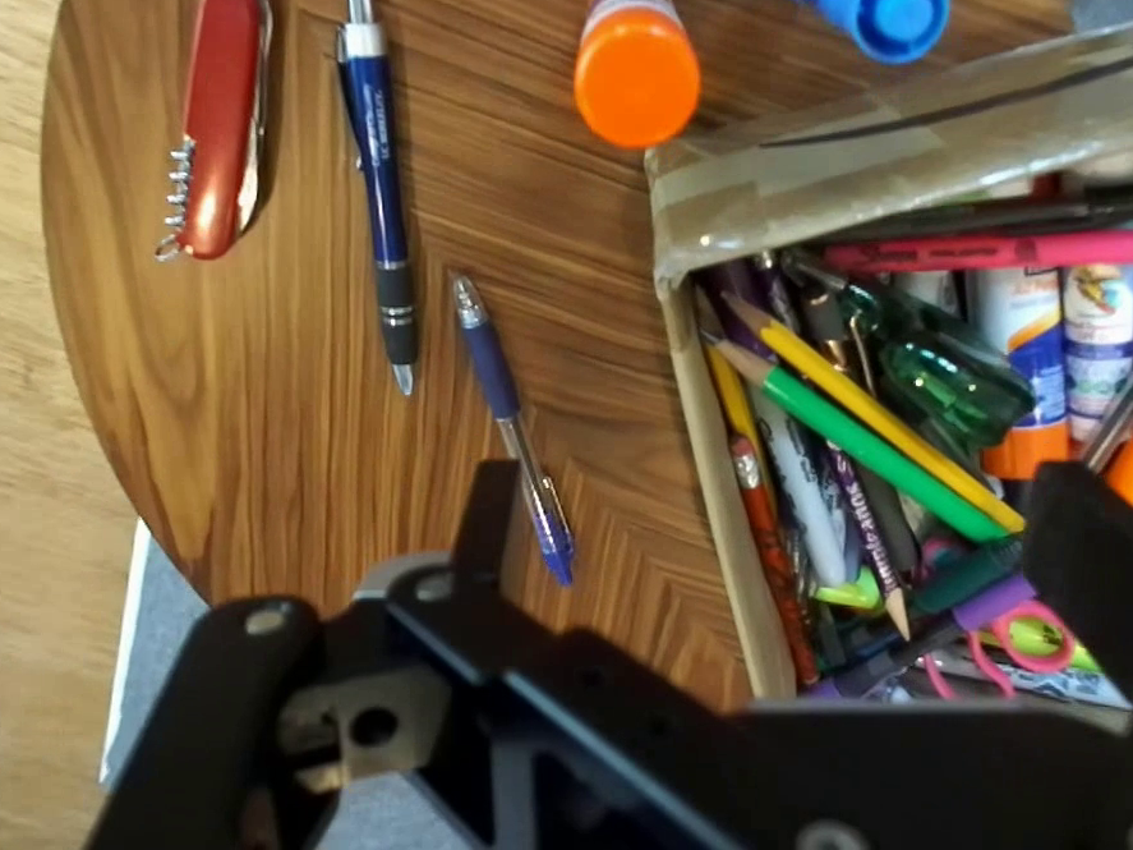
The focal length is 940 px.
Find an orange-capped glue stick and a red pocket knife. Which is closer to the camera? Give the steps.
Orange-capped glue stick: at (636, 85), depth ≈ 20.1 cm
Red pocket knife: at (216, 157), depth ≈ 30.1 cm
Depths: 20.1 < 30.1
Closer to the camera: orange-capped glue stick
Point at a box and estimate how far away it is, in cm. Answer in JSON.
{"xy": [834, 170], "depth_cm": 23.5}
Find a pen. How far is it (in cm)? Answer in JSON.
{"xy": [477, 327], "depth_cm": 33.2}
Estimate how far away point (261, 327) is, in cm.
34.5
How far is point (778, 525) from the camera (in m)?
0.318
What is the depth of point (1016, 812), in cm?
8.2
